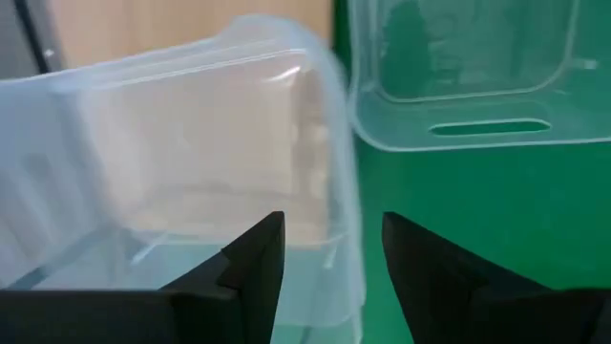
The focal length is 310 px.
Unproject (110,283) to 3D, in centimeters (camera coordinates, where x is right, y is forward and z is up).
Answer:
(-17.1, 26.5, -9.4)

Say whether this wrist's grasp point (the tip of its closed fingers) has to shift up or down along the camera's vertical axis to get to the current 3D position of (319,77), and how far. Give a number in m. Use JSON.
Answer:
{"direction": "up", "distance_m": 0.082}

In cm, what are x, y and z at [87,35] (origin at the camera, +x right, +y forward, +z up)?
(-15.9, 22.0, 10.0)

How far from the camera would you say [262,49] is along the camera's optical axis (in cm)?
19.9

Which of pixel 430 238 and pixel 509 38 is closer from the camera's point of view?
pixel 430 238

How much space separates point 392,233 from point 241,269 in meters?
0.051

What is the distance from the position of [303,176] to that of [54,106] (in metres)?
0.209

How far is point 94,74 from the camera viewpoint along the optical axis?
23.0cm

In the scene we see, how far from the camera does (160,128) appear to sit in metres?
0.237

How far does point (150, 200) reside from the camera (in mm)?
268

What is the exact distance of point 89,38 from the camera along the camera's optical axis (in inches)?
8.66

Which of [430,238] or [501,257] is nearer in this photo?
[430,238]

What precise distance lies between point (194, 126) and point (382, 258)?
19.6cm

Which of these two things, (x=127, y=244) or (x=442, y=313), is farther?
(x=127, y=244)

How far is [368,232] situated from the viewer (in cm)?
27.4

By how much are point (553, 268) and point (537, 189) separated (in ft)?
0.242

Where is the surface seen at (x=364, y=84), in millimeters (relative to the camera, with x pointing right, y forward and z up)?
(42, 229, 67)

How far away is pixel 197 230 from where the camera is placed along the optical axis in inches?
10.66

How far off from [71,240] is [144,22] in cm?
19.8

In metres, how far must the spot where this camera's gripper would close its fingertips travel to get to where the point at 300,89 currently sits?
0.123

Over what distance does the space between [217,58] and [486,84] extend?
18.5cm

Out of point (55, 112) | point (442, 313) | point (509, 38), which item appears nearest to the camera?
point (442, 313)

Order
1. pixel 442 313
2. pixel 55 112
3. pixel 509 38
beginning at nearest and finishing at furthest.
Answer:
pixel 442 313 → pixel 509 38 → pixel 55 112

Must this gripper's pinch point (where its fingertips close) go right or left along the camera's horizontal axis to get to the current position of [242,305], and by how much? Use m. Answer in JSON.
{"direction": "left", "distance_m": 0.023}

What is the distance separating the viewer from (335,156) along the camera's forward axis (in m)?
0.220

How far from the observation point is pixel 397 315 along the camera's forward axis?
0.300 meters

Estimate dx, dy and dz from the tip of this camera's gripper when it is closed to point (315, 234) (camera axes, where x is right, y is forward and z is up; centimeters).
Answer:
(-0.4, 13.7, -2.9)
